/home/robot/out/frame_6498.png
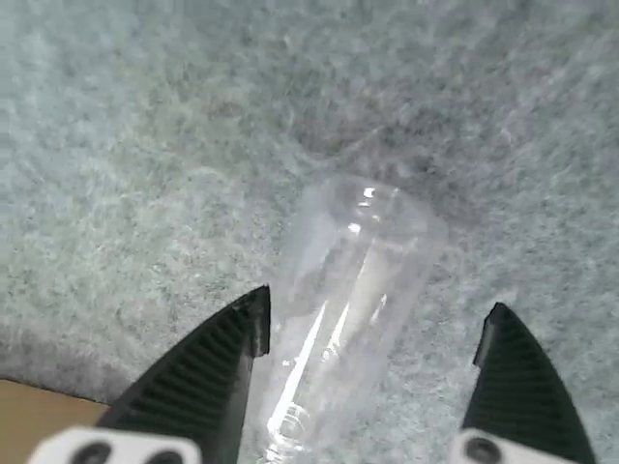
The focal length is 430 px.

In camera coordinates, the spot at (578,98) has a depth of 5.0 in.
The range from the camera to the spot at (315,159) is 5.8 in.
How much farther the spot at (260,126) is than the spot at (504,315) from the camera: 1.3 in.
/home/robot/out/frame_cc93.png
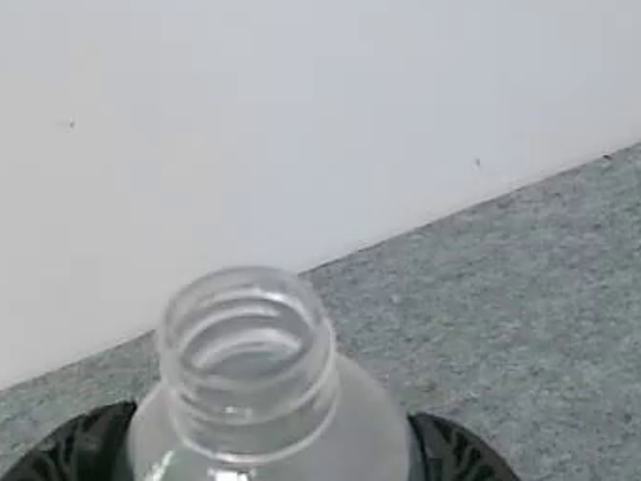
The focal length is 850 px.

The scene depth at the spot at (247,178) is 19.5 in.
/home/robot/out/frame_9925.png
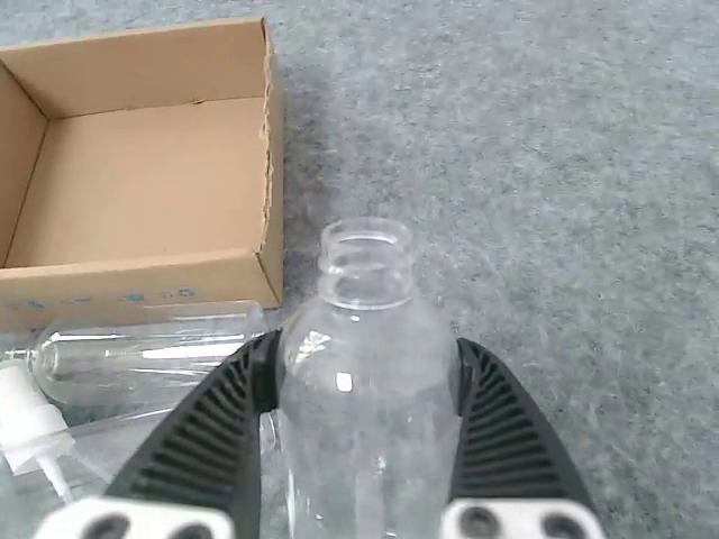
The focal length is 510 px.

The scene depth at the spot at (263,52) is 11.7 in.
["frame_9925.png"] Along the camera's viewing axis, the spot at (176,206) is 11.9 in out.
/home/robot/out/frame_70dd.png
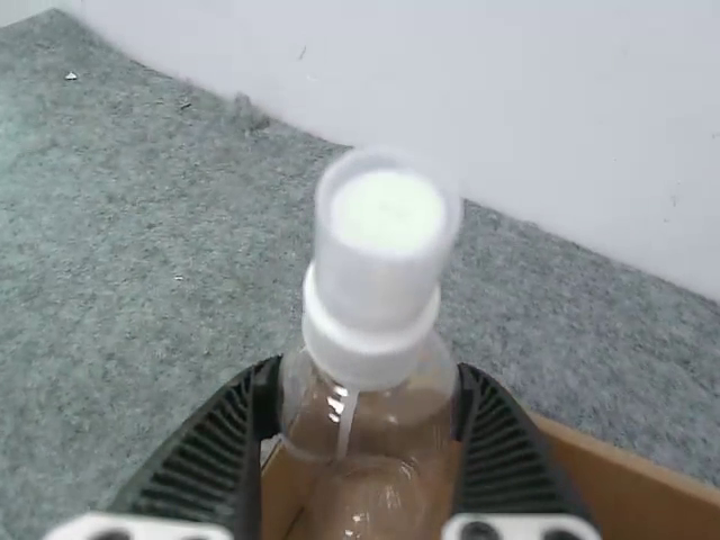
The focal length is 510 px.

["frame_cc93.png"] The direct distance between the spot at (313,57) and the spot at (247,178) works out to 3.1 in.
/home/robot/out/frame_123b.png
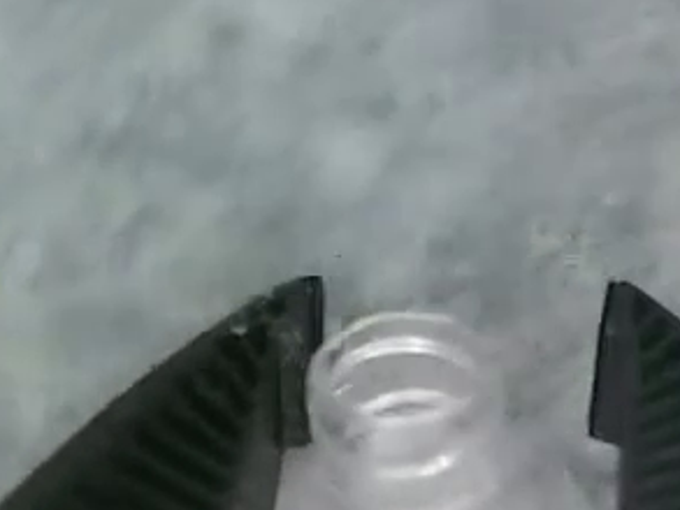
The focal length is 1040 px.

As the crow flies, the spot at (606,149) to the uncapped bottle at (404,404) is 1.6 in.
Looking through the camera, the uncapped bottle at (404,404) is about 5.2 in away.
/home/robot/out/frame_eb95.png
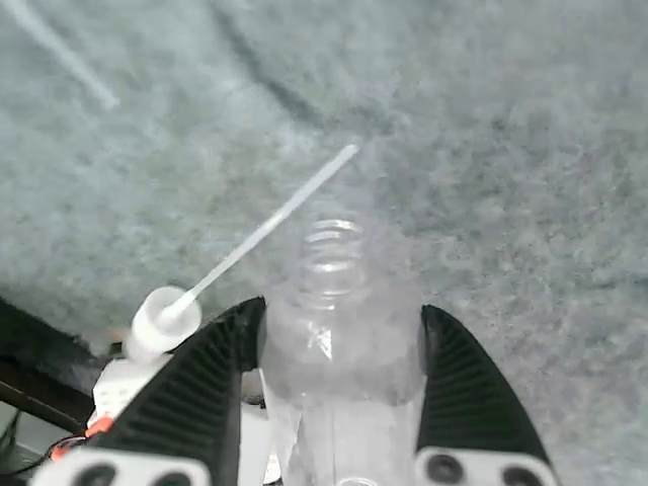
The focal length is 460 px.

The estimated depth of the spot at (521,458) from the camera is 3.1 in.
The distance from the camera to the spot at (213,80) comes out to 5.5 in.
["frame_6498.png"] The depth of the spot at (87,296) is 7.3 in.
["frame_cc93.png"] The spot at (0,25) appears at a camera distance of 16.5 in.
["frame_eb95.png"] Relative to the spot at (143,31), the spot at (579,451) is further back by 3.4 in.
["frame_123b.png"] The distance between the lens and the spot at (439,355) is 5.3 in.
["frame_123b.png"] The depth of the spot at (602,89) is 4.9 in.
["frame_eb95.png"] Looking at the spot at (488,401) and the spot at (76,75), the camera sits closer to the spot at (488,401).
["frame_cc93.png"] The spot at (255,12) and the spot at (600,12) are 8.8 in apart.
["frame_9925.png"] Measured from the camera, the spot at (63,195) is 12.3 in away.
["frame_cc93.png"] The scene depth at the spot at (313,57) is 19.0 in.
